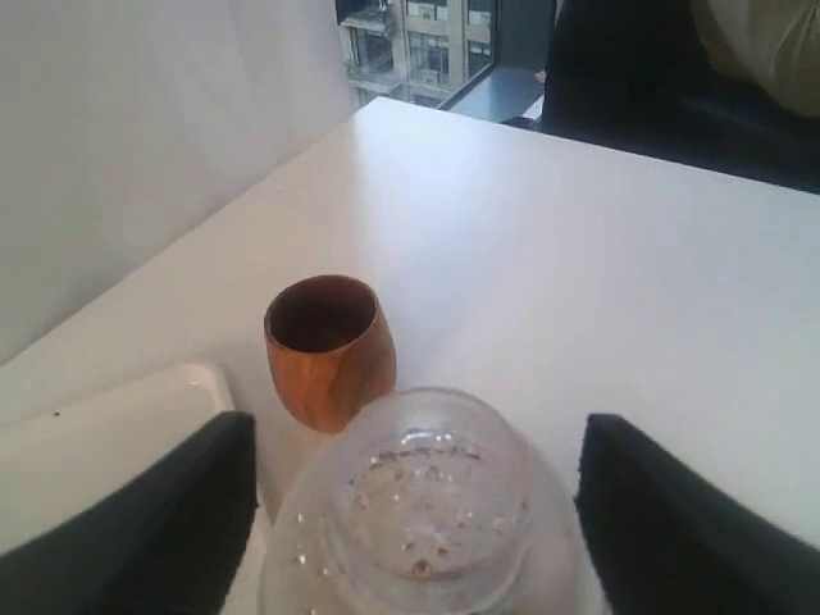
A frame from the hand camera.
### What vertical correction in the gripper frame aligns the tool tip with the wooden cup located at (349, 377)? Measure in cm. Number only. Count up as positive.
-10.4

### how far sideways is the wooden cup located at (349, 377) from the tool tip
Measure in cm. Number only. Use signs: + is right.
-3.5

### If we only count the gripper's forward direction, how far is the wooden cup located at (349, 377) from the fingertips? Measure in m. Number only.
0.211

